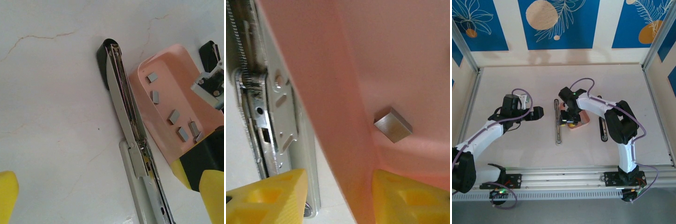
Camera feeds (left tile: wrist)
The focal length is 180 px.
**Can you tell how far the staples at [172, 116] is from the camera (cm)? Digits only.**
30.4

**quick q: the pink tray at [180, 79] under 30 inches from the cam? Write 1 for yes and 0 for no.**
1

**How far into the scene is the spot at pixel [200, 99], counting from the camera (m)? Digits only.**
0.325

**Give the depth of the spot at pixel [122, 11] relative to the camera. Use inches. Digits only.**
12.2

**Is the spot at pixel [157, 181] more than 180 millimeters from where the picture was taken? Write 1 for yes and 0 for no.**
1

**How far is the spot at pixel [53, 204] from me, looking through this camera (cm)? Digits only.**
18.8

